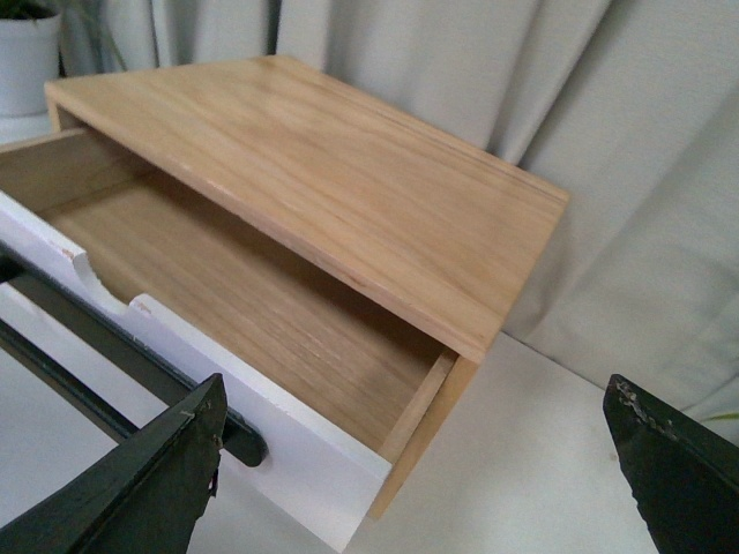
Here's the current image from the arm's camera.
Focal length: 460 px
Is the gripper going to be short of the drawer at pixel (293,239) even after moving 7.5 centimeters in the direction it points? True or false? true
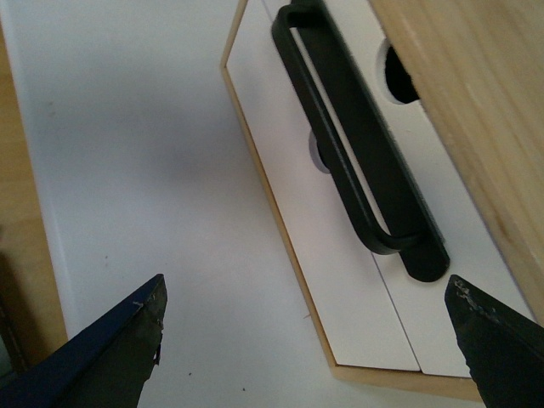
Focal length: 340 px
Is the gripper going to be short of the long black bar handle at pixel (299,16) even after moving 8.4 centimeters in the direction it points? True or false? true
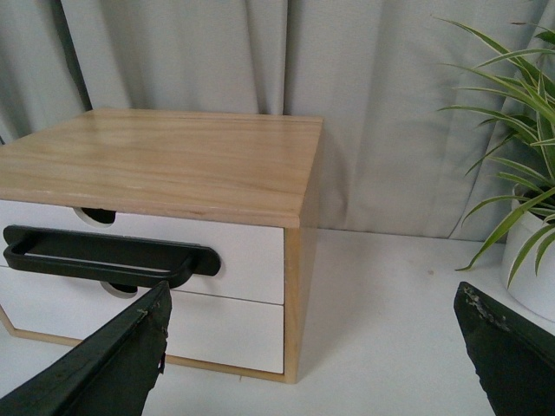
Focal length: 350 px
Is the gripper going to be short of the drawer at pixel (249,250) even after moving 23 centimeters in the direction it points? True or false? false
